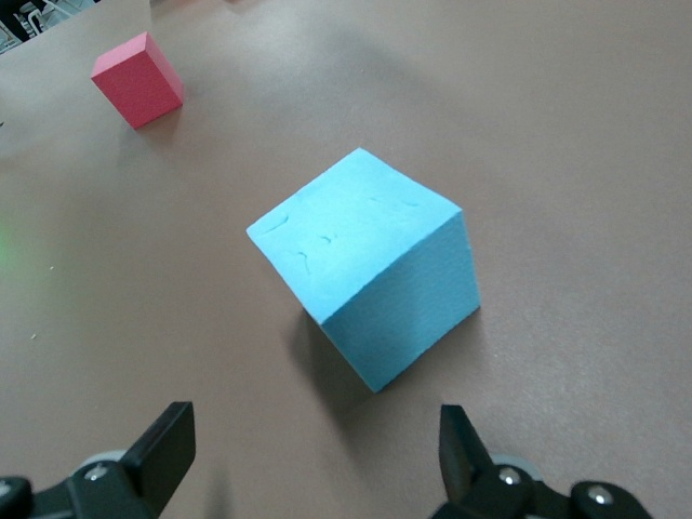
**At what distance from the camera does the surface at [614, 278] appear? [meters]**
0.166 meters

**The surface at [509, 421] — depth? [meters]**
0.147 meters

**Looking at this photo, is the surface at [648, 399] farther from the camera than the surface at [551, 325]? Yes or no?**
no

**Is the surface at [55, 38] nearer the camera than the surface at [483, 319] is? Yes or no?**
no

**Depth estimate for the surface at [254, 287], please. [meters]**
0.233 meters

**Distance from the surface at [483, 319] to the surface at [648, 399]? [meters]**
0.061 meters

